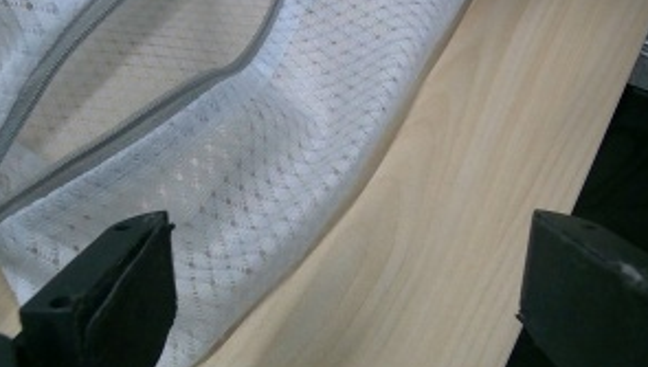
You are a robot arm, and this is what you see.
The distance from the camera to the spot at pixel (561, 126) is 19.5 cm.
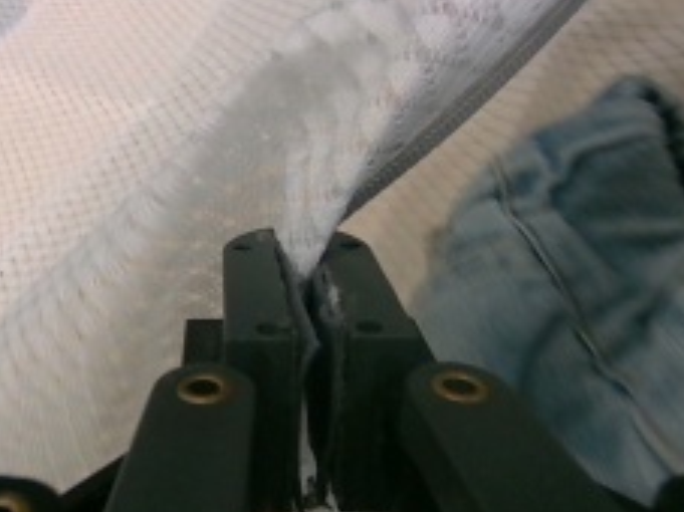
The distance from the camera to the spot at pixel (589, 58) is 27.7 cm.
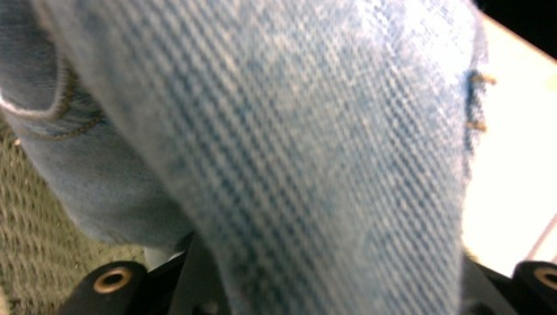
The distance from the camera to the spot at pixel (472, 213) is 34.5 cm.
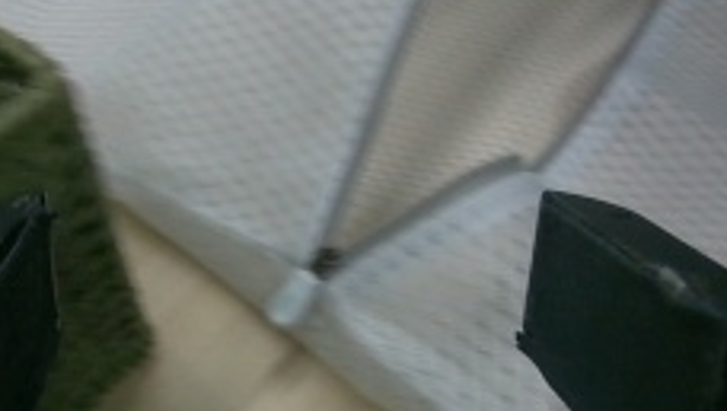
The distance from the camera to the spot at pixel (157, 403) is 20.7 cm.
